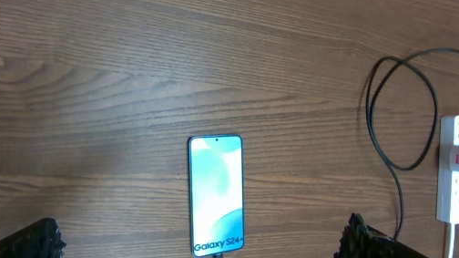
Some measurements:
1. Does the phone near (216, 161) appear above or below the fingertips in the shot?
above
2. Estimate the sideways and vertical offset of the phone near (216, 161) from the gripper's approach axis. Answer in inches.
right by 0.6, then down by 5.4
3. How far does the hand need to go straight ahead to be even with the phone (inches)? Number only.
10.3
